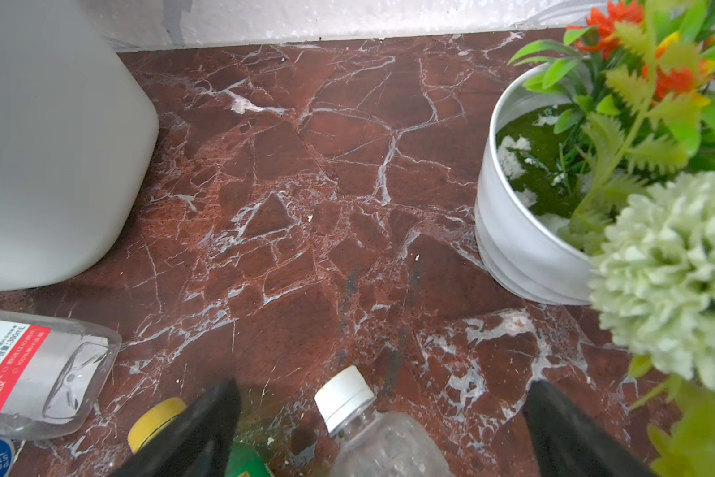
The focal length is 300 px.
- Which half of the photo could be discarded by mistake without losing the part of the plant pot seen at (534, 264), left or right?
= left
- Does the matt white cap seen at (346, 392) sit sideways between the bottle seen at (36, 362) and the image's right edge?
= yes
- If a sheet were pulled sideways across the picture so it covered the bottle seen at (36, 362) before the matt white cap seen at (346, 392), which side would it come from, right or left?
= left
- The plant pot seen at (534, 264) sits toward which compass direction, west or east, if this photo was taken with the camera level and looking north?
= east
